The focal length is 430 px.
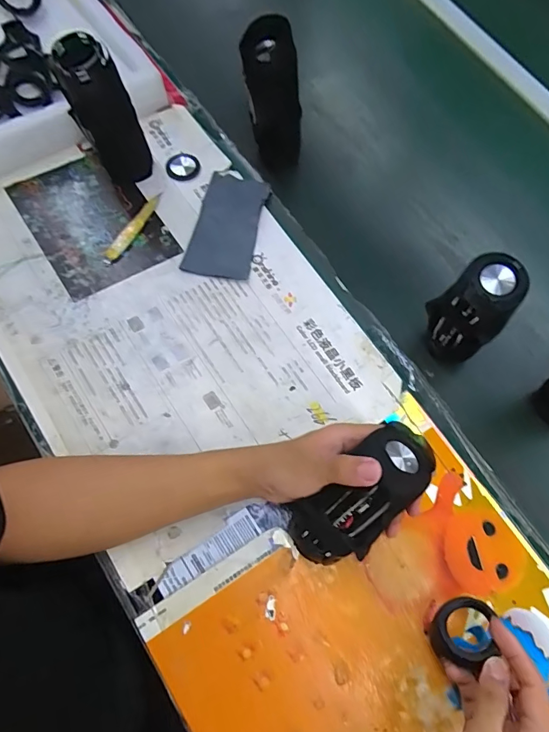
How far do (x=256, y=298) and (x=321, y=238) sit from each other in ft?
0.783

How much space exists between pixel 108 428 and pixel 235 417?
0.137 m

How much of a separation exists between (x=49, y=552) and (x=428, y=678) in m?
0.372

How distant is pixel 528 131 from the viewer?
84.3 cm

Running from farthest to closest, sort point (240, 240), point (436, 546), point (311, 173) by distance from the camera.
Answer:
point (311, 173) → point (240, 240) → point (436, 546)

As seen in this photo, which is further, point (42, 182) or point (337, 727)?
point (42, 182)

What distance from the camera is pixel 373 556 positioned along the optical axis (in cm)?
41.8

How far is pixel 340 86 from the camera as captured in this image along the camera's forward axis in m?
0.780

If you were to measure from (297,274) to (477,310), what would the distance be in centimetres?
23.1

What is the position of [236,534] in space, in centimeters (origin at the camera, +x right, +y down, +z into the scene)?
(-3.7, 17.7, 43.2)

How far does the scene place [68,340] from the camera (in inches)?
20.89

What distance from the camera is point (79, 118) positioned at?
56.2cm

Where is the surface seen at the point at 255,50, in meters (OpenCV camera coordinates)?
(-0.016, -0.359, 0.540)

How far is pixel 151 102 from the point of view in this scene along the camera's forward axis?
699 millimetres

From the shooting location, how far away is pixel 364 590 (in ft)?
1.331

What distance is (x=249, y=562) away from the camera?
0.416 meters

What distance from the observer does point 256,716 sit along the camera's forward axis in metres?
0.358

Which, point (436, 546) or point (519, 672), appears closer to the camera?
point (519, 672)

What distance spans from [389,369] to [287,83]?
0.374 meters

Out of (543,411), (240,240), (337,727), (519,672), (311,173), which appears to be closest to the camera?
(519,672)

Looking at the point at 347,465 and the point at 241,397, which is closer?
the point at 347,465

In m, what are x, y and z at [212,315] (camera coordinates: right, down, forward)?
(-0.071, -0.057, 0.542)

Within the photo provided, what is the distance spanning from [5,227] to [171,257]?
0.208 metres
